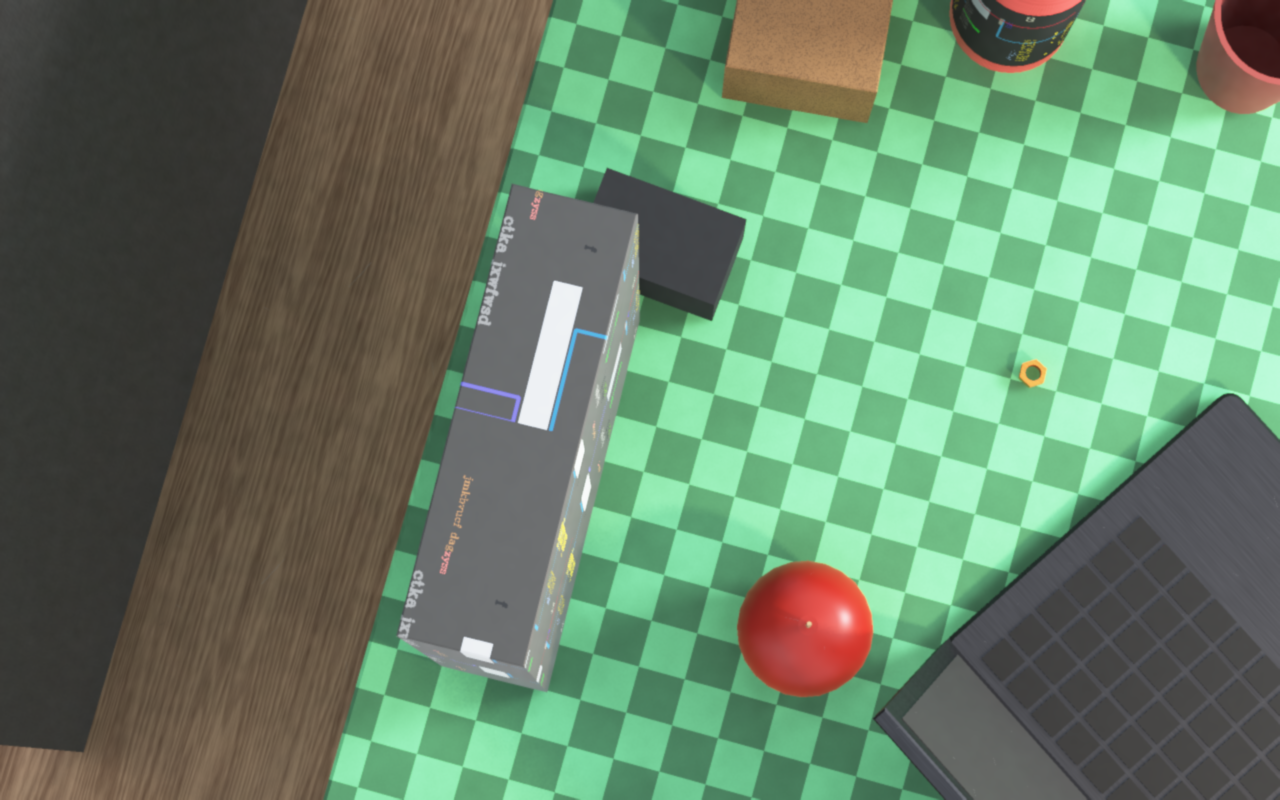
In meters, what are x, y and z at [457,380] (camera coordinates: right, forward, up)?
(-0.096, 1.610, 0.010)

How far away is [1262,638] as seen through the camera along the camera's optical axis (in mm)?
1580

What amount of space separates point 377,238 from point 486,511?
1.282m

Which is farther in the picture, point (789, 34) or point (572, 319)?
point (789, 34)

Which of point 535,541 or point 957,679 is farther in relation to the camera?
point 957,679

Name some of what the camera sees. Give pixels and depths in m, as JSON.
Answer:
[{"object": "nut", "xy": [1036, 365], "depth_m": 1.604}, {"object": "block", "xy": [677, 243], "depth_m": 1.565}]

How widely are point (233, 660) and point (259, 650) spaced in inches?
0.89

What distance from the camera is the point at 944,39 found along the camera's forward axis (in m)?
1.634

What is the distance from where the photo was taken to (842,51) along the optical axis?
1559 mm

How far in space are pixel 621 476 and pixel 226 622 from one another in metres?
0.987

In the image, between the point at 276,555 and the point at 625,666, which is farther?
the point at 276,555

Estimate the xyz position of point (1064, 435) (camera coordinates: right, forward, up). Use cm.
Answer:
(22.2, 160.6, -1.9)

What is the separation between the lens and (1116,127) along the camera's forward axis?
1.627 meters

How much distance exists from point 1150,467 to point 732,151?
0.900 feet

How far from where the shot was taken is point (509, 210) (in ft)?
4.334

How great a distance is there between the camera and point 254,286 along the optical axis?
8.396 ft

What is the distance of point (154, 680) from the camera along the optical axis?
2517mm

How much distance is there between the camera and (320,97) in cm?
258.0
